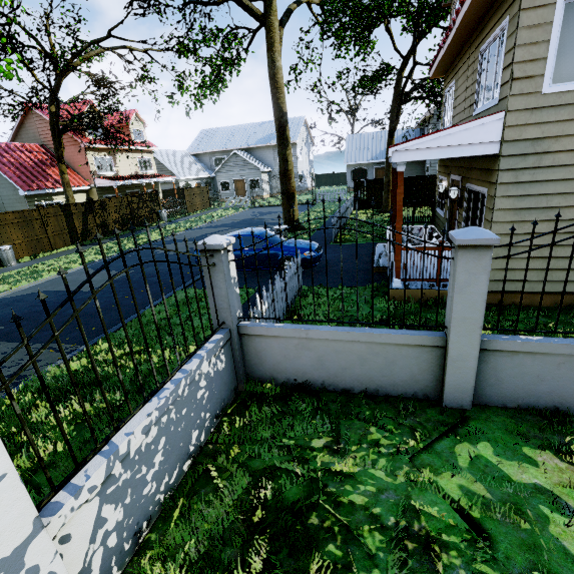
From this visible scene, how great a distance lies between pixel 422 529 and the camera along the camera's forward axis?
2.94 m

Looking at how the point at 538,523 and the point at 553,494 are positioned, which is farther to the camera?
the point at 553,494

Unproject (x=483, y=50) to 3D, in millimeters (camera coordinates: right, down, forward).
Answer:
(4500, -5417, 7301)

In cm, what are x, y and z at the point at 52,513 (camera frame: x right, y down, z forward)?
(-169, 163, 233)

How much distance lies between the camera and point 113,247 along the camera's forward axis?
18303 mm

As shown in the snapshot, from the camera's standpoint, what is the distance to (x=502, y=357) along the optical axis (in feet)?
13.1

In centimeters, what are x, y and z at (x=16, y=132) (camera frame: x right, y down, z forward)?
(-2168, -1237, 2597)

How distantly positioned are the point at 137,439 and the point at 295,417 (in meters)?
2.13

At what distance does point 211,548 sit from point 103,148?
3077 centimetres

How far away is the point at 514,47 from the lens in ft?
18.0

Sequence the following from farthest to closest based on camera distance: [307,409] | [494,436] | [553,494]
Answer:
[307,409] → [494,436] → [553,494]

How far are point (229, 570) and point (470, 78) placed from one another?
1106 centimetres

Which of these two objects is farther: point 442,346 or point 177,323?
point 177,323

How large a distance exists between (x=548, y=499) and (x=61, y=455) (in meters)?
5.68

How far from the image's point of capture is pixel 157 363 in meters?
6.14

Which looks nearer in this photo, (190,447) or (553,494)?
(553,494)

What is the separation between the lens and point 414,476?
3445 mm

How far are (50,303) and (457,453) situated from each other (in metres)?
11.9

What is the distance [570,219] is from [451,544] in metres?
6.30

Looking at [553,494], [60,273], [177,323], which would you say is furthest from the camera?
[177,323]

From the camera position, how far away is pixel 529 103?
5671 millimetres

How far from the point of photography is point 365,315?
7.24 metres

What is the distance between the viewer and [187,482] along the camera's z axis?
375 cm
